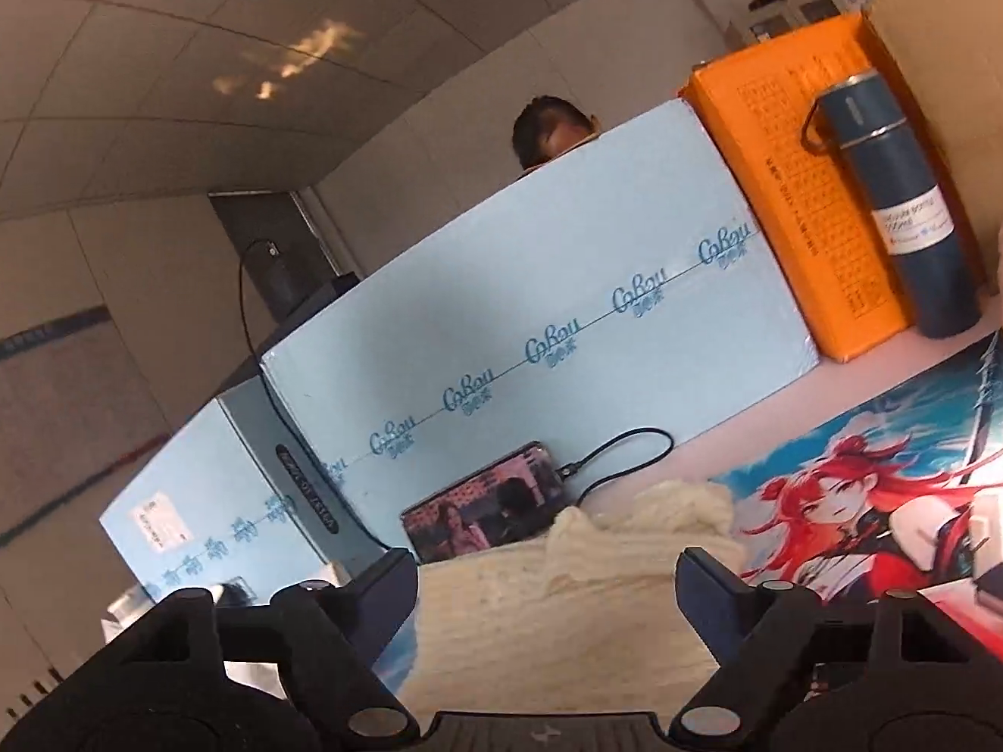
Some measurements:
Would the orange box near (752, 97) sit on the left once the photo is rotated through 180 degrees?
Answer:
Yes.
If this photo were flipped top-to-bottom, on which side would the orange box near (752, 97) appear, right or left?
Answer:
Right.
